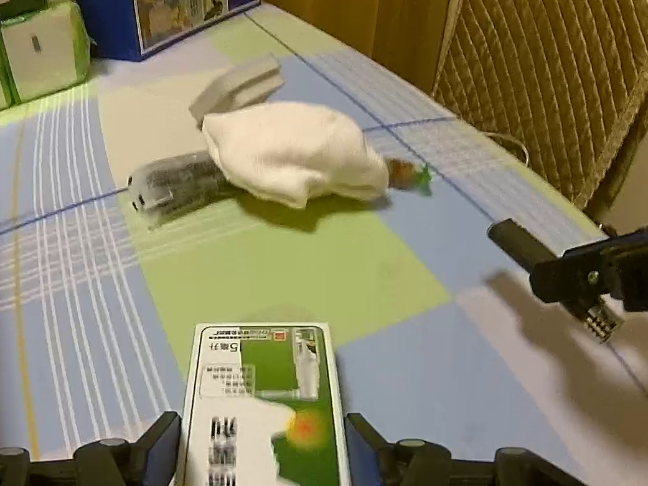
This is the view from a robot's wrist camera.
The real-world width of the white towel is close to 9 centimeters.
